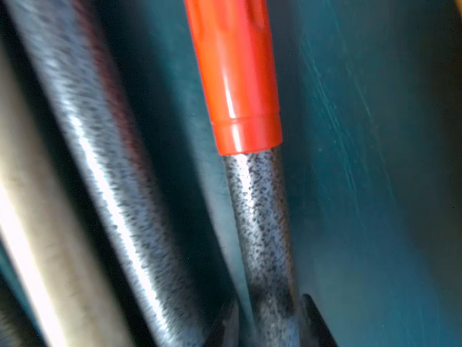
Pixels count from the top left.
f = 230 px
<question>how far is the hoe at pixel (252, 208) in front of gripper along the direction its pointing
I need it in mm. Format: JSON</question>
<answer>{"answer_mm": 9}</answer>
